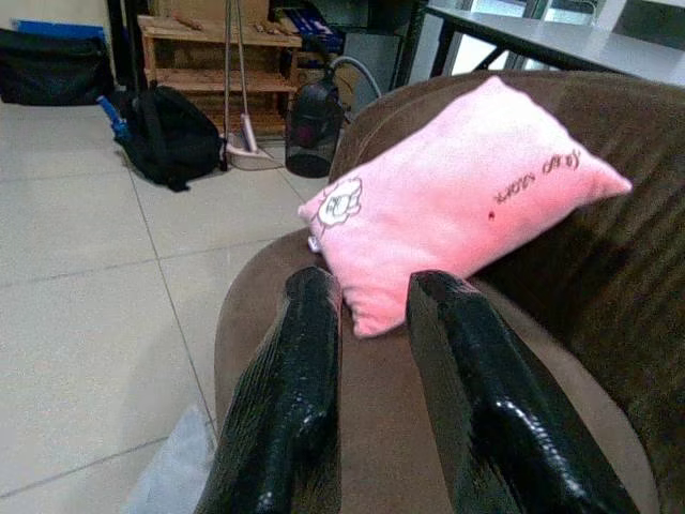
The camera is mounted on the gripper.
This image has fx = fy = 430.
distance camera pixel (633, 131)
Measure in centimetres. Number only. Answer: 61.8
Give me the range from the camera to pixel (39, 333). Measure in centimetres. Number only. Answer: 97.1
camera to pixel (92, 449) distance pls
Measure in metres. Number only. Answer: 0.797
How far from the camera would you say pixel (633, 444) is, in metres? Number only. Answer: 0.540
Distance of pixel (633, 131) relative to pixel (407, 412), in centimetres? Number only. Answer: 50.9
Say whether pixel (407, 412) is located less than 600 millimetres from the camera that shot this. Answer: Yes
